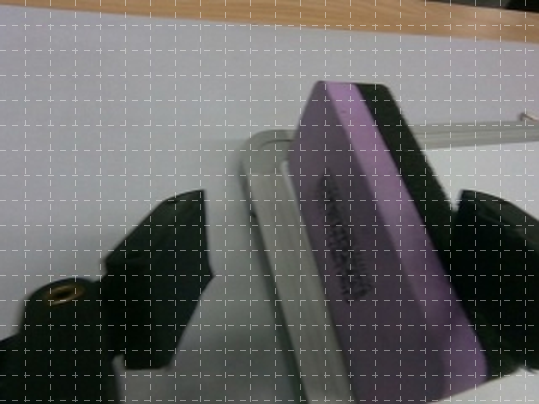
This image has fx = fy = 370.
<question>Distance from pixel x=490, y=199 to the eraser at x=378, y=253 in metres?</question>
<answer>about 0.036 m</answer>
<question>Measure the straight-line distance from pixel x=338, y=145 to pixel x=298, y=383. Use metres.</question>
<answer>about 0.084 m</answer>
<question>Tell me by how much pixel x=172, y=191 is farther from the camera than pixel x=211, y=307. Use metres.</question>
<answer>about 0.025 m</answer>
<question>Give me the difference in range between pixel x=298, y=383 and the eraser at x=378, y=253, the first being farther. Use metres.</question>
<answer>about 0.022 m</answer>
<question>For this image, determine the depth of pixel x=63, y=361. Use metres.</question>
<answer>about 0.055 m</answer>
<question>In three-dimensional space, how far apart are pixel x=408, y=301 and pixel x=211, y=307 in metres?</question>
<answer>about 0.075 m</answer>
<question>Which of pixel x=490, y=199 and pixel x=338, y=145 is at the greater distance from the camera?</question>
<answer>pixel x=338, y=145</answer>
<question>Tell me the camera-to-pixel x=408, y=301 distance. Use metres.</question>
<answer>about 0.094 m</answer>
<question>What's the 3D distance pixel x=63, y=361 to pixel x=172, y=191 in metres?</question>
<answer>about 0.115 m</answer>
